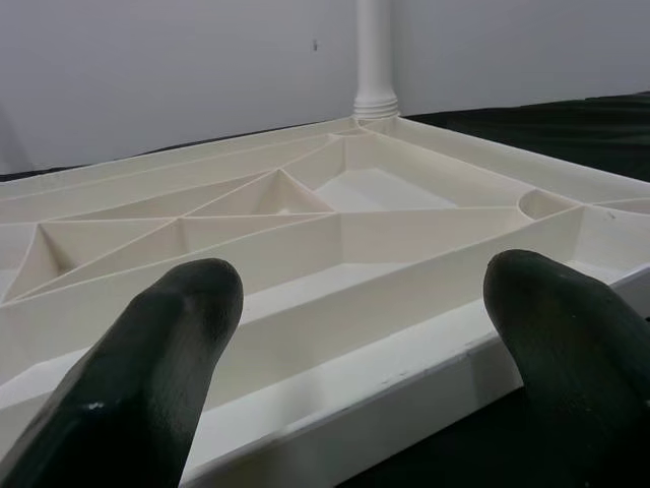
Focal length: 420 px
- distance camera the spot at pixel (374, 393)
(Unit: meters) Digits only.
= 0.110
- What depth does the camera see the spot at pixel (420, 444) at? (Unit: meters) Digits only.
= 0.126
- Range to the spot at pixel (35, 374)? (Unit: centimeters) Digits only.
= 16.4
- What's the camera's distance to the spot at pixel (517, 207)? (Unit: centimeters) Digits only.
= 21.3
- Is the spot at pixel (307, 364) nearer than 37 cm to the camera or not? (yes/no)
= yes
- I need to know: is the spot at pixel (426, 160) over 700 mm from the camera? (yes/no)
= no
